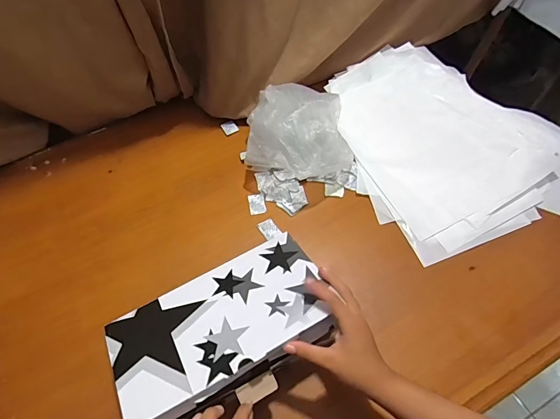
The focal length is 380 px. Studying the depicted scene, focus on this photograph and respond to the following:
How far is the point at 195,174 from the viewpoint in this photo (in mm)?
711

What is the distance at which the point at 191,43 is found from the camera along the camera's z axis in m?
0.70

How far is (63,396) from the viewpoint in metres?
0.52

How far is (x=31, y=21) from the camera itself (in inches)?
20.67

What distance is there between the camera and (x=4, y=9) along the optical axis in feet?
1.62

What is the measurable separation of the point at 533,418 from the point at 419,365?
2.913ft

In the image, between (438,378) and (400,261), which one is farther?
(400,261)

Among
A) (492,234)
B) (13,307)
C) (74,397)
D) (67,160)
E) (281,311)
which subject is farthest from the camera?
(67,160)

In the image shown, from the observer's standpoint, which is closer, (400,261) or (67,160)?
(400,261)

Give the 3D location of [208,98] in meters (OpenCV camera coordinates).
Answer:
(-0.145, -0.222, 0.746)

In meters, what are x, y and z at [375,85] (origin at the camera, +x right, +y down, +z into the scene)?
(0.199, -0.263, 0.809)

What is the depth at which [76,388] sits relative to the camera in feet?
1.72

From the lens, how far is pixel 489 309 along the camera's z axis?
1.974ft

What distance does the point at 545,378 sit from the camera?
48.02 inches

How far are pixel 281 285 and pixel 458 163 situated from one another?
0.44 m

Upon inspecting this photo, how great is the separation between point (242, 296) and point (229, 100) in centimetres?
41.3

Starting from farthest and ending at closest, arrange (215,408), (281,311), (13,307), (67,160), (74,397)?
(67,160), (13,307), (74,397), (281,311), (215,408)

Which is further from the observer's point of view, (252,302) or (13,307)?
(13,307)

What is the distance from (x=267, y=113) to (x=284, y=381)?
424mm

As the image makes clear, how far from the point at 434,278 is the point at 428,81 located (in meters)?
0.43

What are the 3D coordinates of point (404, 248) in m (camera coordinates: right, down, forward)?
(0.207, 0.066, 0.653)

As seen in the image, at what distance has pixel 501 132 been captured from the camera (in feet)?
2.41

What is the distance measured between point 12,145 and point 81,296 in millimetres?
344
